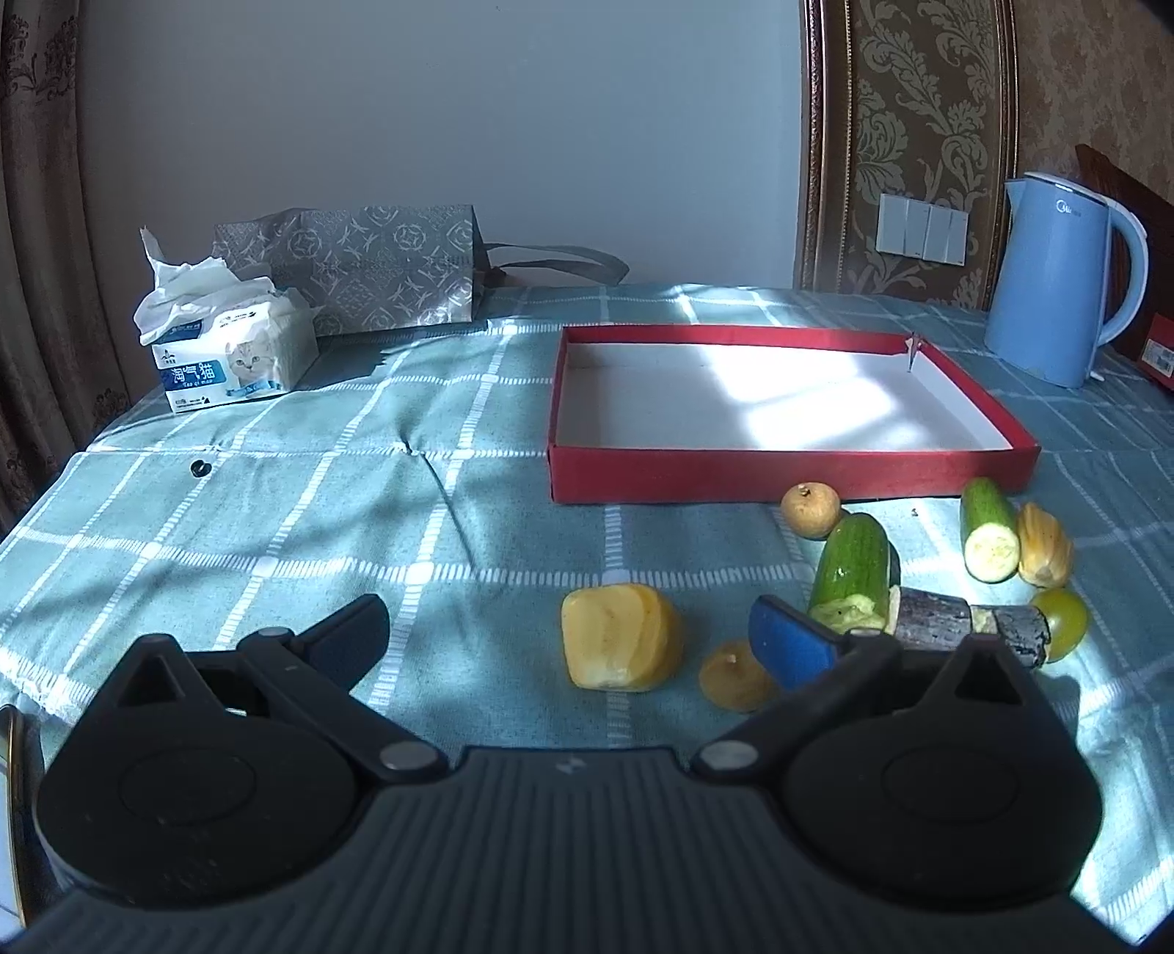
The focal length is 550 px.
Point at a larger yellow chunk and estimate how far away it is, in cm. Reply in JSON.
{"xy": [621, 637], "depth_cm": 18.6}
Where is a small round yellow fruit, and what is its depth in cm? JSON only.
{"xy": [734, 676], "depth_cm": 17.1}
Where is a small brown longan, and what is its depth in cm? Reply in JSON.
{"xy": [809, 511], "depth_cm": 24.4}
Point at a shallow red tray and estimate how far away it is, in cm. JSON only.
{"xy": [793, 467], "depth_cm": 26.1}
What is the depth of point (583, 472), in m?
0.267
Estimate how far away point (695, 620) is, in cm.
21.6
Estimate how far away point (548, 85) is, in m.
0.627
